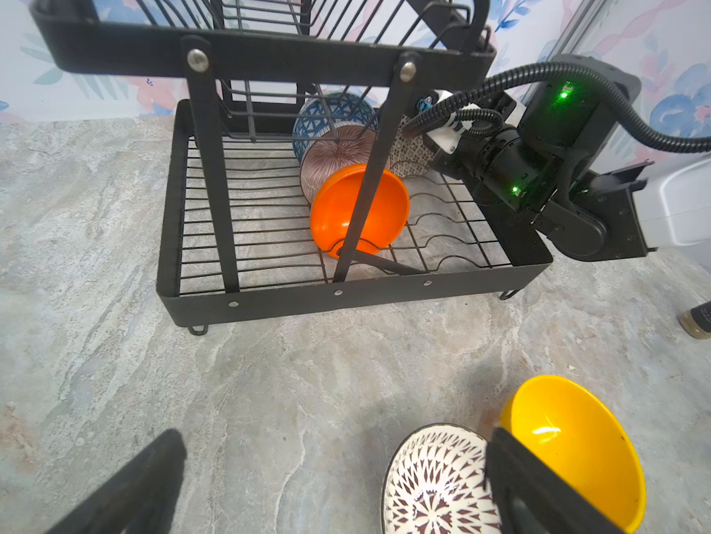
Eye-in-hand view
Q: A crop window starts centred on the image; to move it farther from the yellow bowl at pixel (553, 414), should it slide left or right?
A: left
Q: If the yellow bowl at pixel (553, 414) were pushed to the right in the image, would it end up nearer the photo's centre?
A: no
